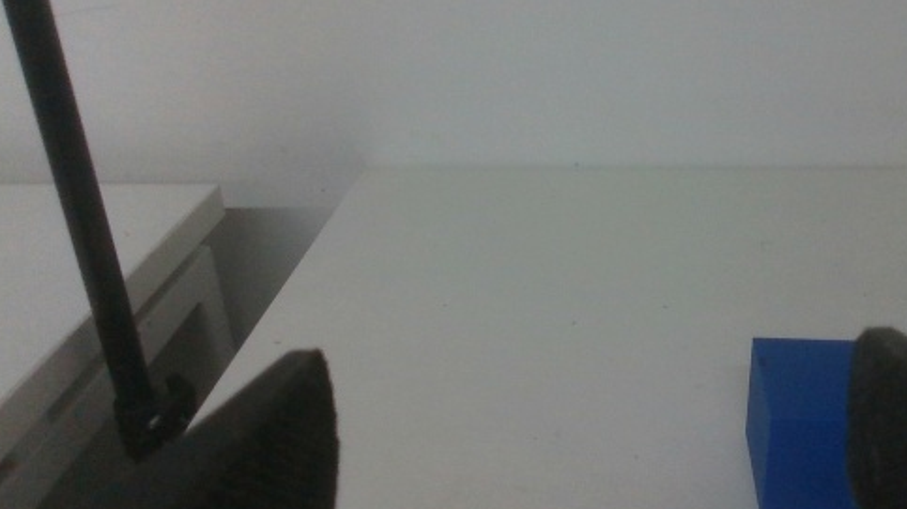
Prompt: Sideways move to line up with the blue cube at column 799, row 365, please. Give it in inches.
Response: 3.3 inches right.

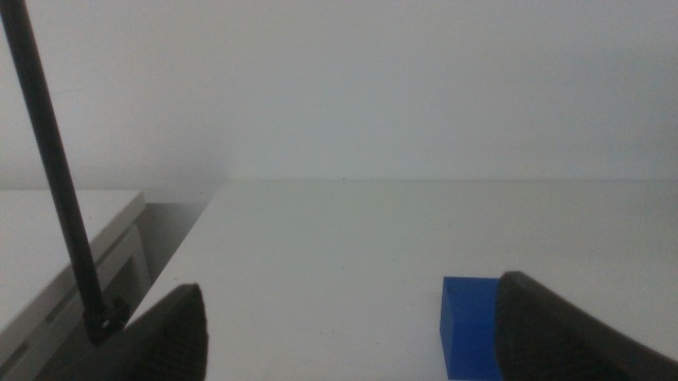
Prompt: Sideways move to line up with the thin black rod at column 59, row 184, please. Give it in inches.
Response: 10.1 inches left.

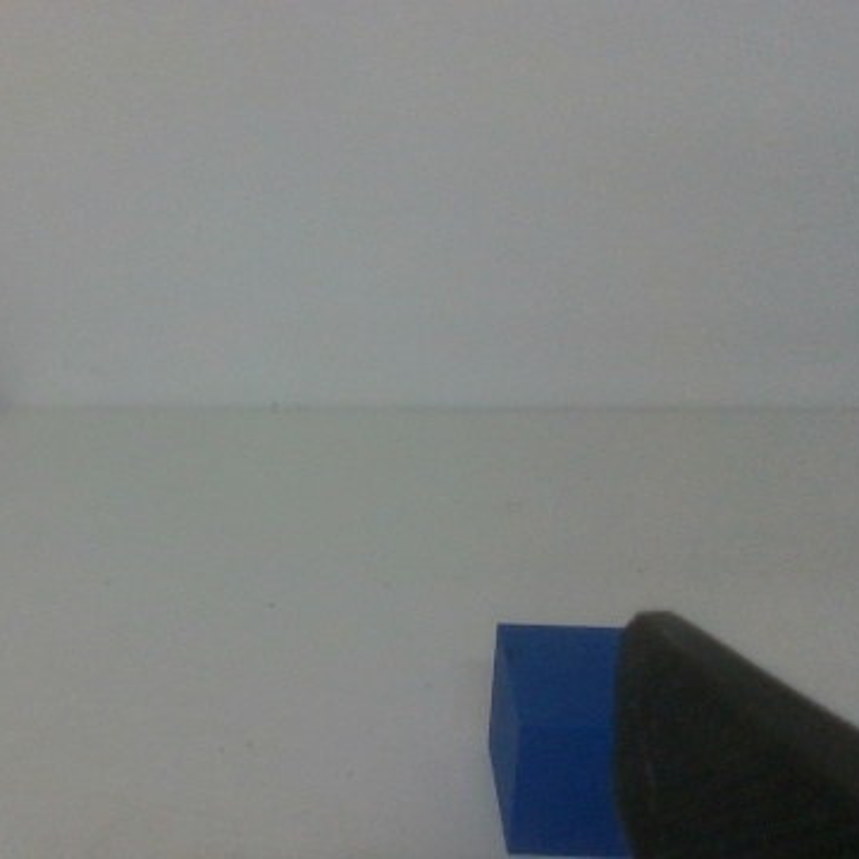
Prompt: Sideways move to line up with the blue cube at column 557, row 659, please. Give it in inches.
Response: 3.4 inches right.

